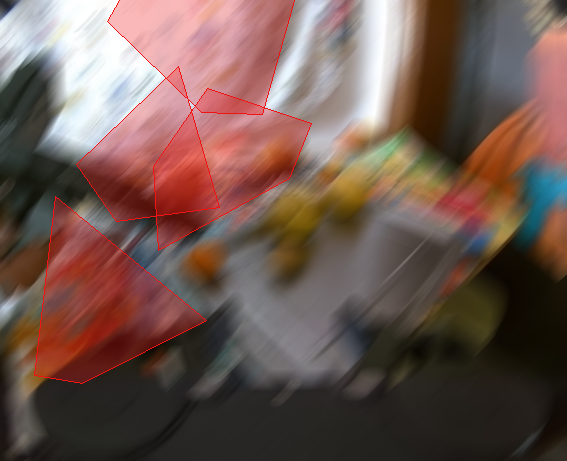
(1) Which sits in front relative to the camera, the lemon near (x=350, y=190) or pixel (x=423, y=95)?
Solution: The lemon near (x=350, y=190), it seems.
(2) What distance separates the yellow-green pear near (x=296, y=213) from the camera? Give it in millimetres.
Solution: About 254 mm.
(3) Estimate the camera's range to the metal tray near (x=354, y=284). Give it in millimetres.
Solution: Close to 229 mm.
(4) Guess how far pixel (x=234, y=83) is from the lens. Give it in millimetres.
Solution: Its depth is about 430 mm.
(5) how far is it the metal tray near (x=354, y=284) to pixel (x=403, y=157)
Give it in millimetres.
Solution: Around 456 mm.
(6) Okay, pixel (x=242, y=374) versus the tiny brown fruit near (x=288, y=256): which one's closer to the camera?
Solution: That's pixel (x=242, y=374).
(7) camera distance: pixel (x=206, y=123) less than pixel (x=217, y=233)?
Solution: No
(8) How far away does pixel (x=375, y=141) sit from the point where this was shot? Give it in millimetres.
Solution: Roughly 622 mm.
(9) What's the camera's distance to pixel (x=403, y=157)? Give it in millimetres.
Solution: Maybe 555 mm.
